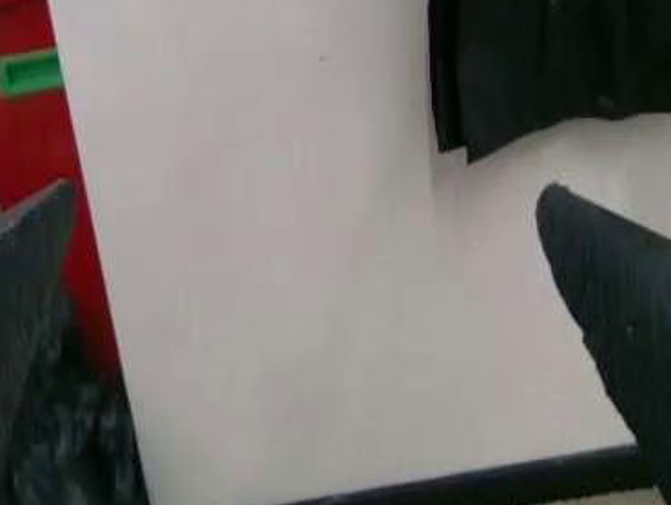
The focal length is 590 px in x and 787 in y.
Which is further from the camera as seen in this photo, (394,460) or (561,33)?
(394,460)

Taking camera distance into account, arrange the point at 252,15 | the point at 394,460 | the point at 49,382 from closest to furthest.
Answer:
the point at 252,15
the point at 49,382
the point at 394,460

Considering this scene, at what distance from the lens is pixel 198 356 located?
27.94 inches

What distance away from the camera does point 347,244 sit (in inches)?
27.03

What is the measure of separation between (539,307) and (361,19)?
1.145ft

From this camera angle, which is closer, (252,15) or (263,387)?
(252,15)

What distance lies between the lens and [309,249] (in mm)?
682

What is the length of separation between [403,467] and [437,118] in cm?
37.1

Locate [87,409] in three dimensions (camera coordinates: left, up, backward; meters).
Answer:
(0.311, -0.149, -0.719)

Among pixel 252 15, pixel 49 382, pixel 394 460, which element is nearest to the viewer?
pixel 252 15

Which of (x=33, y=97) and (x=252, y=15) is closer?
(x=252, y=15)

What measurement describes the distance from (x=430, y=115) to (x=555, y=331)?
273mm

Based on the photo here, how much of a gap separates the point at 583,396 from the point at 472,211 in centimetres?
26.0

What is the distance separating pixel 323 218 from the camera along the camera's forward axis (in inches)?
26.44

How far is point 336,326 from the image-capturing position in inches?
28.39

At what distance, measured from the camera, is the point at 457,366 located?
765 mm

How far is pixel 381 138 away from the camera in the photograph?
65.0 centimetres

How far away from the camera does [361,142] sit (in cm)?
64.8

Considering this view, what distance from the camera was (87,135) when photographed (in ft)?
1.97

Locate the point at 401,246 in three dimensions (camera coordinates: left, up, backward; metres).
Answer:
(-0.076, 0.007, -0.697)

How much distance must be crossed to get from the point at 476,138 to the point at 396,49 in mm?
107

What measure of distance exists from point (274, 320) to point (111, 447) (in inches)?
9.79

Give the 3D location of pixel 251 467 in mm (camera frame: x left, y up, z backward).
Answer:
(110, -210, -776)
